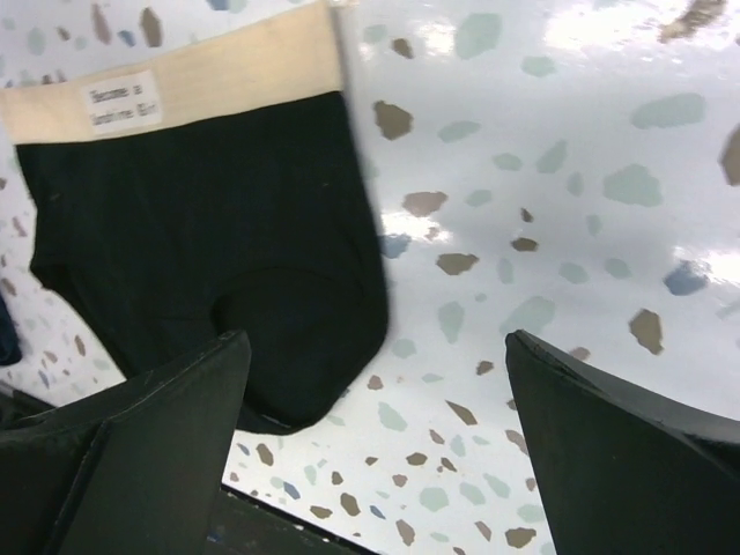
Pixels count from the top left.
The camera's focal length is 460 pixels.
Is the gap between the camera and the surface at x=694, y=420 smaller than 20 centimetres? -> Yep
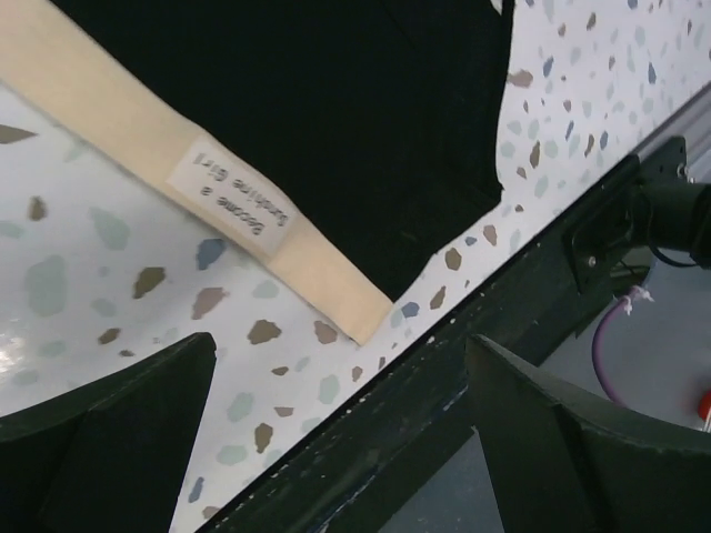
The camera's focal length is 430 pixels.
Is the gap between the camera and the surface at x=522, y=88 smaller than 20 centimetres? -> Nope
